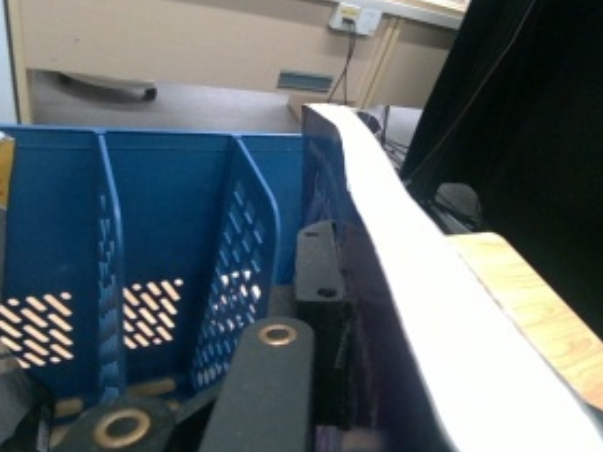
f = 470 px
Which is at a greater distance from the camera, the point at (x=242, y=190) or the point at (x=194, y=46)?
the point at (x=194, y=46)

Is the point at (x=57, y=259) set back farther from the camera than the point at (x=496, y=196)? (Y/N)
N

What's the camera depth reading for the point at (x=584, y=95)?
147 cm

So how far is the point at (x=584, y=95) from the point at (x=242, y=190)?
155 cm

